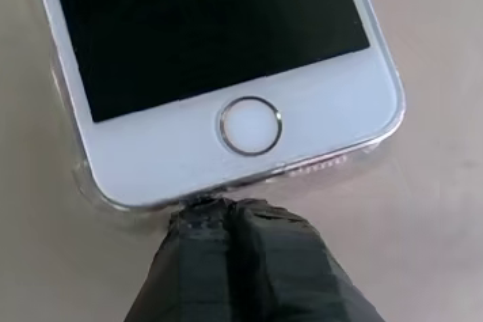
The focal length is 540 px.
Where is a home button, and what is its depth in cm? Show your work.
Location: (251, 125)
Edges: (220, 126), (280, 126)
Size in the image = 280 - 220 = 60 px
Physical size ~ 1.1 cm
Depth = focal length * physical size / size in the image = 540 * 1.1 / 60 = 9.9 cm
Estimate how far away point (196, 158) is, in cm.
9.7
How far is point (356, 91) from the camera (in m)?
0.102
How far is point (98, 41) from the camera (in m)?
0.097
